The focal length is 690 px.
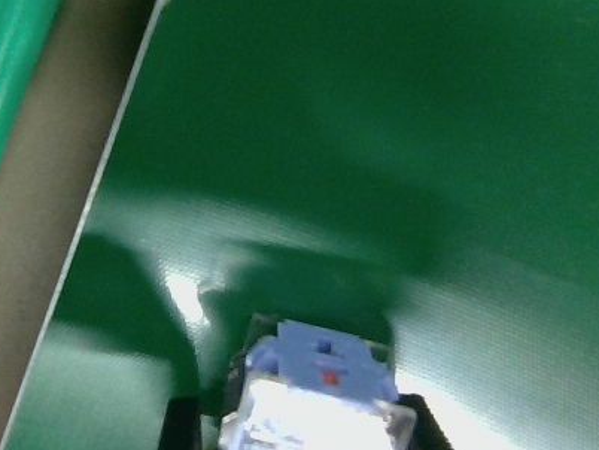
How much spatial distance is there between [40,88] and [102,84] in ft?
0.060

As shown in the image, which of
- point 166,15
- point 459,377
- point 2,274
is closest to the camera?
point 166,15

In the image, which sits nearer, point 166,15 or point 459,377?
point 166,15

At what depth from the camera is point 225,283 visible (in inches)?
5.94

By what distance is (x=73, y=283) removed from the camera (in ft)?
0.485

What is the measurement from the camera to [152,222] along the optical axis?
0.145 meters

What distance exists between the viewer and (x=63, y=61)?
0.199 meters

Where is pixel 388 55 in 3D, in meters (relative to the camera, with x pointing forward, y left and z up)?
(0.138, -0.018, 0.034)

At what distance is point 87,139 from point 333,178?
0.314ft

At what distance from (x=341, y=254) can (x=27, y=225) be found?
0.373 ft

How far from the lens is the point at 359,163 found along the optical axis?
0.475ft

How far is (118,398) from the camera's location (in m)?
0.158

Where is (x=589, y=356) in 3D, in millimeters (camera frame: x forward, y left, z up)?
(162, -65, -29)

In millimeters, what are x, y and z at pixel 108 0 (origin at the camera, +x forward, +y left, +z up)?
(195, 55, 65)

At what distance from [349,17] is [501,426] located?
0.099 meters

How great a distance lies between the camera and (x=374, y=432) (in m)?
0.129

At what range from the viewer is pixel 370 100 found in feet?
0.462

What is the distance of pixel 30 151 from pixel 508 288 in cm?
14.2

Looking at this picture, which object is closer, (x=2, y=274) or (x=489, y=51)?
(x=489, y=51)

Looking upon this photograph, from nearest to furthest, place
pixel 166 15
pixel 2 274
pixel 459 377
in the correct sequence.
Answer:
pixel 166 15, pixel 459 377, pixel 2 274

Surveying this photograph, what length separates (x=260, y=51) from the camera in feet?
0.446

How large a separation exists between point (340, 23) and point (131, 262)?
6.6 cm
